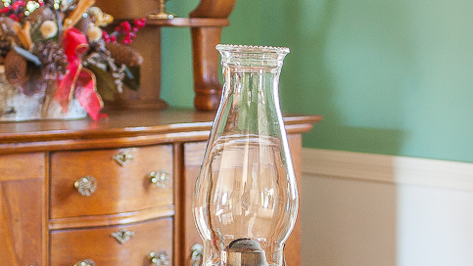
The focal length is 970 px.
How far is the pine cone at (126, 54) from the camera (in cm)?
274.2
